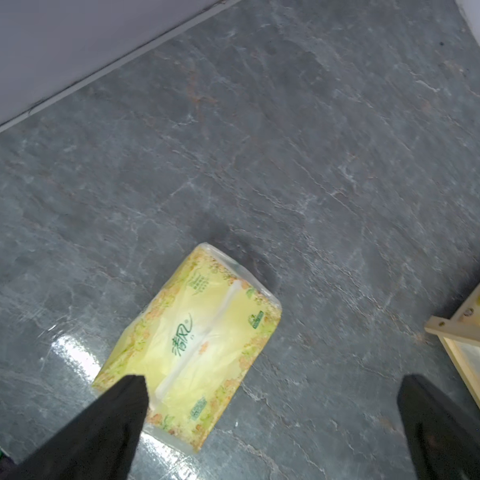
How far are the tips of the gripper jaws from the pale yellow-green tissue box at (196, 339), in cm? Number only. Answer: 13.8
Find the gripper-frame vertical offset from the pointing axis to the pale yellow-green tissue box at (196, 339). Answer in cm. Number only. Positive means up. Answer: -7.9
